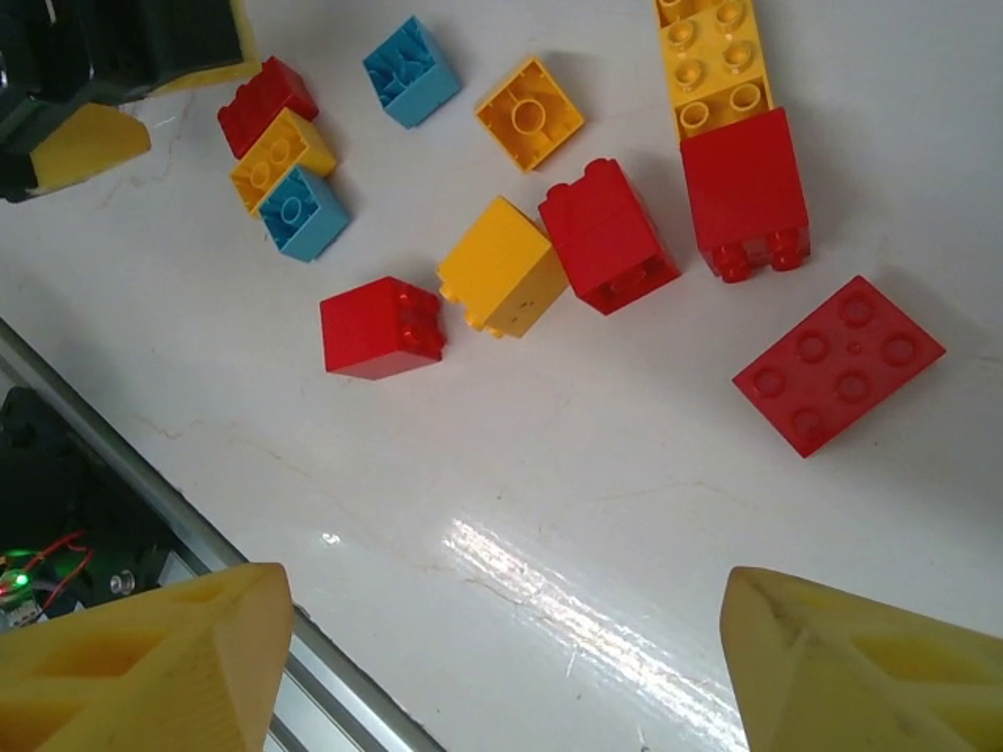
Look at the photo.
Would the long blue lego @ column 412, row 77 need a longer hook than the red lego @ column 858, row 348 to pull it in to the camera?
Answer: Yes.
Making a collage where they overlap and the real depth order is kept, which of the long blue lego @ column 412, row 77 or the red lego @ column 858, row 348 goes behind?
Answer: The long blue lego.
Exchanging the red lego @ column 858, row 348 with the long blue lego @ column 412, row 77, does the long blue lego @ column 412, row 77 travel toward the image's left or right side?
Answer: Right.
Which is safer from a crop that removes the bottom part of the photo, the red lego @ column 858, row 348 or the long blue lego @ column 412, row 77?
Answer: The long blue lego.
